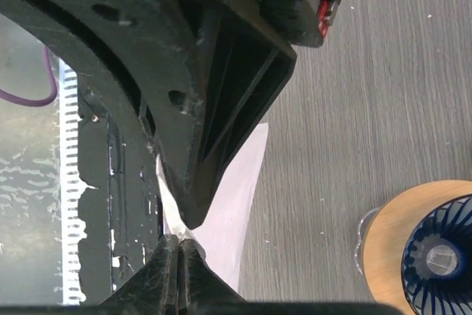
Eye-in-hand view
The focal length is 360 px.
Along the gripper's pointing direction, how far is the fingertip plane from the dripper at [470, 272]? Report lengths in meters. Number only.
0.044
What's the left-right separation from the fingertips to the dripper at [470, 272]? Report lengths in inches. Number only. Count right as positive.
+8.4
